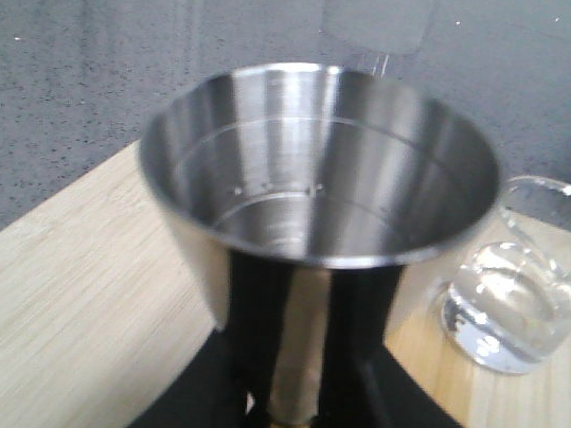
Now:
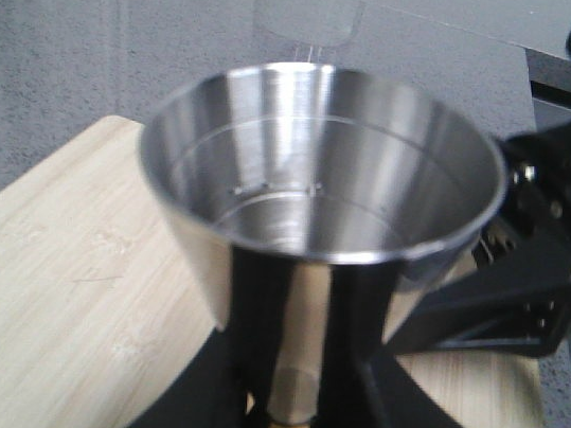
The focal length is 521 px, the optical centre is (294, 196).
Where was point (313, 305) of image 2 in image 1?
moved
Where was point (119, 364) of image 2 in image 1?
hidden
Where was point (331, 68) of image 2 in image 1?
moved
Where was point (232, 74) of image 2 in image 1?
moved
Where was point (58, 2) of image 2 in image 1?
[132, 5]
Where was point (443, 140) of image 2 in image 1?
moved
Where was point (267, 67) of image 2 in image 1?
moved
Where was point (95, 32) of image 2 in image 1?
[167, 33]
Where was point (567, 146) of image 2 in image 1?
moved
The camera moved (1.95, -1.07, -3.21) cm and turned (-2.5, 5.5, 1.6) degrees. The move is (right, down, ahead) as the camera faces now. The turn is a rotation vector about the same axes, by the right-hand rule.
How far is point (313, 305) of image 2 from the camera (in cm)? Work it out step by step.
Match in image 1: it moved, so can't triangulate
Estimated depth ≈ 6.1 cm
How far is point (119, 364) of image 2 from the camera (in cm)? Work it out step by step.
Match in image 1: hidden, so can't triangulate
Estimated depth ≈ 20.6 cm
